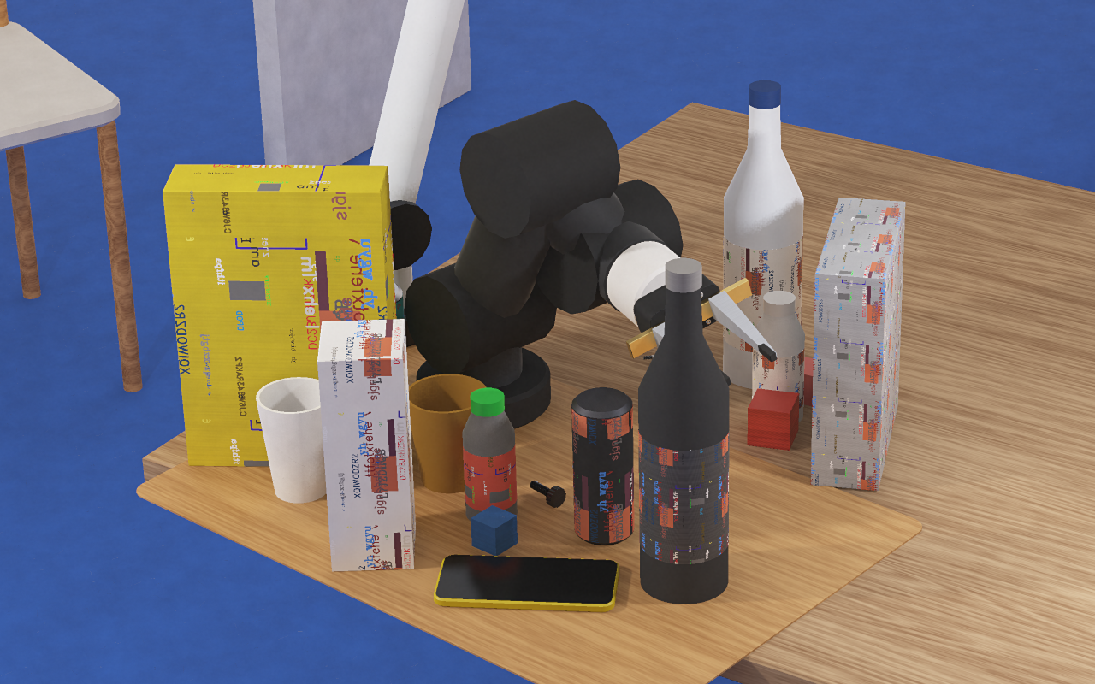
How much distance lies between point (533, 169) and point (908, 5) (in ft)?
10.558

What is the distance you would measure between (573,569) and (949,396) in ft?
1.583

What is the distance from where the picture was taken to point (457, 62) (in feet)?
16.981

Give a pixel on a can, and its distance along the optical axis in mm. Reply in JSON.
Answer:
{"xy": [603, 466], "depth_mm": 2458}

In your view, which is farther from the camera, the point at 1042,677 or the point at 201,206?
the point at 201,206

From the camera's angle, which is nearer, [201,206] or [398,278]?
[201,206]

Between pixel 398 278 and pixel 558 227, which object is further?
pixel 398 278

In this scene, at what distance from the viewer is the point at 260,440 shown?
103.34 inches

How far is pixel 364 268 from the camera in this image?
253.6 centimetres

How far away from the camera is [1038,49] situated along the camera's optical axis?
5.357 meters

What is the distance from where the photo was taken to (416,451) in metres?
2.587

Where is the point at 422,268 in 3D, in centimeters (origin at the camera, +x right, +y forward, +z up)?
(-20.2, 457.3, 11.8)

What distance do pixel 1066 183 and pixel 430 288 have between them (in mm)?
2385

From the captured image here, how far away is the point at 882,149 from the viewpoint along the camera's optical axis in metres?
3.263

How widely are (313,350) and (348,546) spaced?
0.211 metres

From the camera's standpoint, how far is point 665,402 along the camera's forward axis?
2.329 metres

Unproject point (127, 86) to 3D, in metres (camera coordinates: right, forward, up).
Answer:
(-0.783, 5.300, 0.477)

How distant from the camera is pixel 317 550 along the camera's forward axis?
2.504m

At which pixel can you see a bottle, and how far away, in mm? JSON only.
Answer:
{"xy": [786, 345], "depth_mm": 2645}
